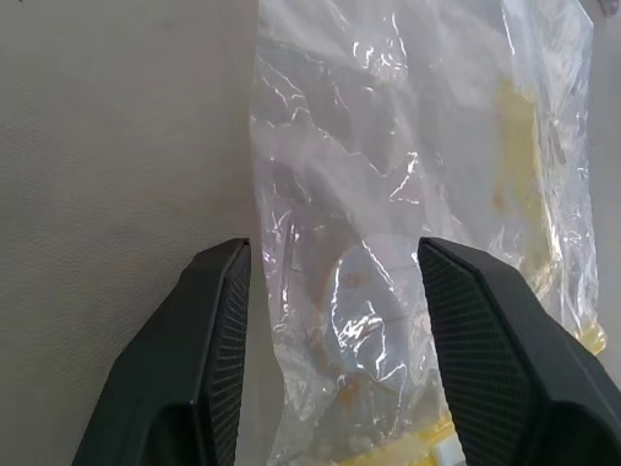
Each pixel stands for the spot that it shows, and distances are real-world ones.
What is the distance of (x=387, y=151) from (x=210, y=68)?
0.177 ft

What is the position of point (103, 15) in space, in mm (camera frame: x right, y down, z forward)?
(-43, -45, 95)

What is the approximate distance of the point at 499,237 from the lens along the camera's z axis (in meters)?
0.166

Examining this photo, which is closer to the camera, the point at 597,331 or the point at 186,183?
the point at 186,183

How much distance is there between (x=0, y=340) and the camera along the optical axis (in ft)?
0.252

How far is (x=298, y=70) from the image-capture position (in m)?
0.120

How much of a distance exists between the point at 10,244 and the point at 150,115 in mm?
37

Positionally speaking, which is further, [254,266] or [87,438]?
[254,266]

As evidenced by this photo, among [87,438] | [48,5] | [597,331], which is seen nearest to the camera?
[87,438]

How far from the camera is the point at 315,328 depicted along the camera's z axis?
0.379 ft

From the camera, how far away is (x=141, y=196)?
0.095m

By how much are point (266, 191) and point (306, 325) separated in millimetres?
33

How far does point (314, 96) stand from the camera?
0.122 m

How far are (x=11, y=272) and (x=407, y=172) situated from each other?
10.1 centimetres

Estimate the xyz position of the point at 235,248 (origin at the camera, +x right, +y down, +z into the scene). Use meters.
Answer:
(-0.015, 0.003, 0.094)

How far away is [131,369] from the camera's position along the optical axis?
0.063 meters

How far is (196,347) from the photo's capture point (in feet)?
0.215

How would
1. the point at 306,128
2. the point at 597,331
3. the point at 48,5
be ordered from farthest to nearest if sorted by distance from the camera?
the point at 597,331
the point at 306,128
the point at 48,5

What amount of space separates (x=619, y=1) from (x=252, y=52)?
1.156 ft

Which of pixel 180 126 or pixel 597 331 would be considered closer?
pixel 180 126

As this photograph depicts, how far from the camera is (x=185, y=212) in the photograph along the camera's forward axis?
0.329ft

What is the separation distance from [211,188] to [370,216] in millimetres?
43

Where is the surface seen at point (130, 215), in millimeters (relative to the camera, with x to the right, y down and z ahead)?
(-36, -3, 93)
